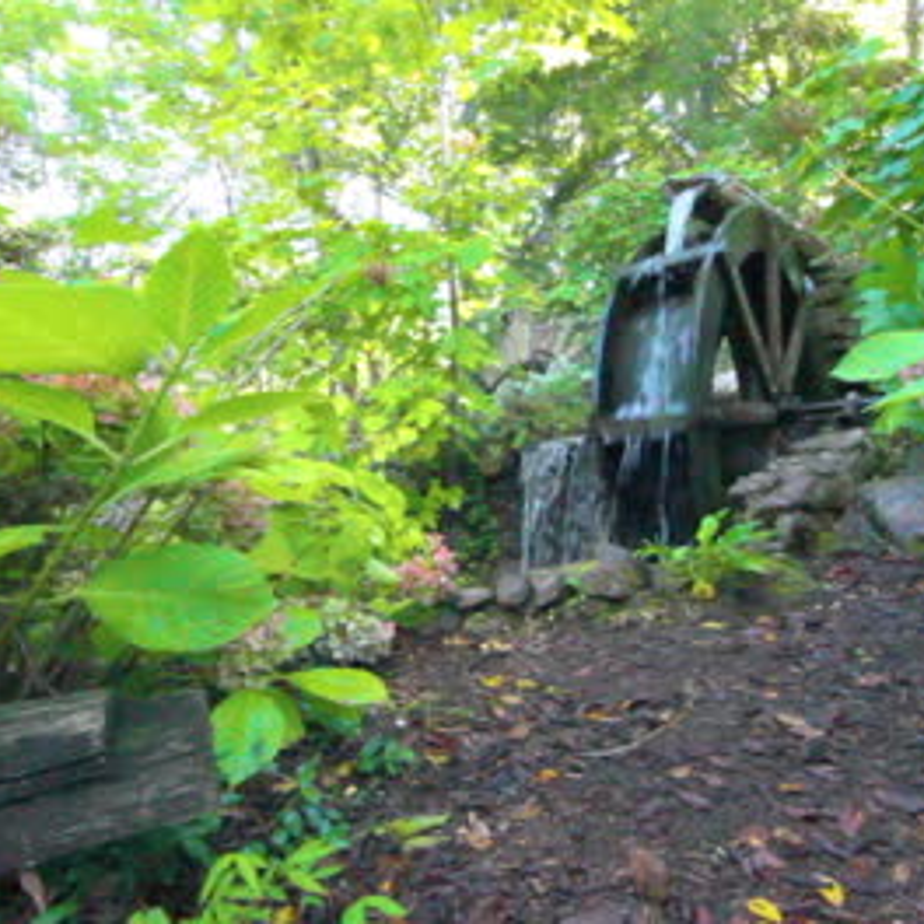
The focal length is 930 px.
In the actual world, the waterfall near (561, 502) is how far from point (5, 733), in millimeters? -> Approximately 3634 mm.
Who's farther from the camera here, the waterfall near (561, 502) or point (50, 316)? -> The waterfall near (561, 502).
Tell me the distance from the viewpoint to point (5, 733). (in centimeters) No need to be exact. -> Approximately 119 cm.
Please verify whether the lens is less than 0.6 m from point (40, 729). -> No.
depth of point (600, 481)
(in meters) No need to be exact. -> Approximately 4.65 m.
